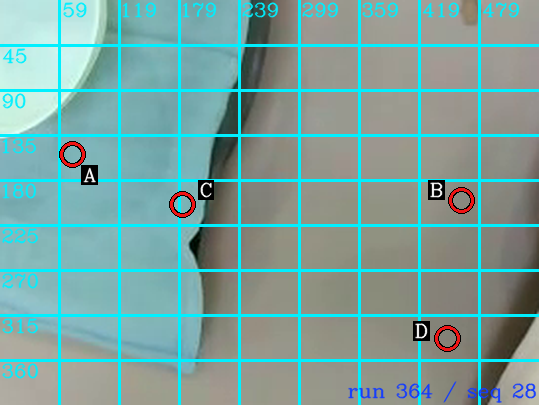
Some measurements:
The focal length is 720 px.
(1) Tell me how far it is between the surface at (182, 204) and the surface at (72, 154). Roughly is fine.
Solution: In the real scene, the surface at (182, 204) and the surface at (72, 154) are separated by 0.07 meters, point to point.
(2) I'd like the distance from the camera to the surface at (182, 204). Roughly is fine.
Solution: Relative to the camera, the surface at (182, 204) sits at a depth of 0.37 meters.
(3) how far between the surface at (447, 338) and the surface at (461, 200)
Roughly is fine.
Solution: distance from the surface at (447, 338) to the surface at (461, 200) is roughly 0.08 meters
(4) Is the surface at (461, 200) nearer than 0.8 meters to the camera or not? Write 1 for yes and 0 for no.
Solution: 1
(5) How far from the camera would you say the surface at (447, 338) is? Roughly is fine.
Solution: The surface at (447, 338) lies at roughly 0.37 meters from the camera.
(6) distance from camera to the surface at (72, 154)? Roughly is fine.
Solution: The range from the camera to the surface at (72, 154) is 0.38 meters.
